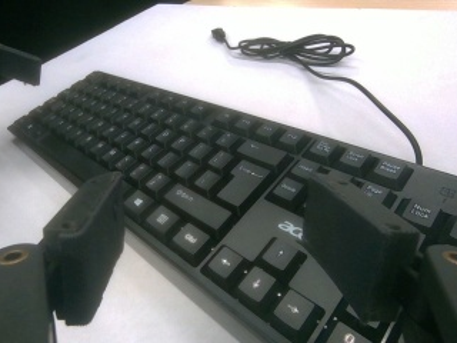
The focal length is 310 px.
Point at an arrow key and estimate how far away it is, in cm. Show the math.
Position in the image: (256, 275)
Edge pixels: (245, 304), (270, 274)
Apparent size = sqrt((270 - 245)^2 + (304 - 274)^2) = 39 px
Real size: about 1.8 cm
Depth = focal length * real size / apparent size = 310 * 1.8 / 39 = 14.3 cm
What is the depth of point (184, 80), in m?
0.36
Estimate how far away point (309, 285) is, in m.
0.14
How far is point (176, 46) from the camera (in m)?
0.44
